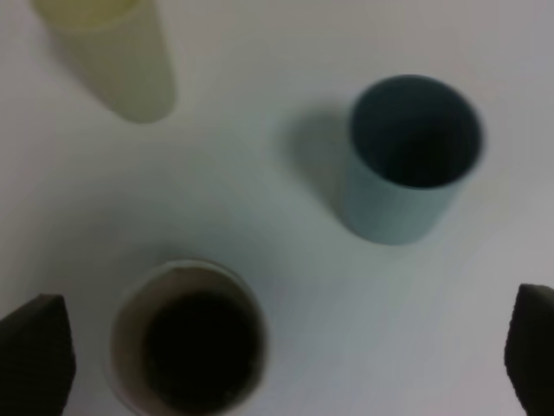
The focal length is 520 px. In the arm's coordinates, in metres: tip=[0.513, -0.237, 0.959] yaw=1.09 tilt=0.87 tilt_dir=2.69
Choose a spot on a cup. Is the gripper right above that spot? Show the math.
Cup: at (416, 140)
Where the gripper would land: below the picture
Offset right in the picture ≈ 0.075 m
Offset up in the picture ≈ 0.152 m
Picture right, in the arm's axes = (cos(yaw), sin(yaw)) = (cos(1.09), sin(1.09)) = (0.462, 0.887)
Picture up, in the arm's axes = (-sin(yaw), cos(yaw)) = (-0.887, 0.462)
Move = offset right × picture right + offset up × picture up = 0.075 × (0.462, 0.887) + 0.152 × (-0.887, 0.462) = (-0.100, 0.137) m
New position = tip + move = (0.513, -0.237) + (-0.100, 0.137) = (0.413, -0.100) m
Length of the move = √((-0.100)² + 0.137²) = 0.170 m
Lined up (within 0.02 m)? 0.170 ≥ 0.02, so no
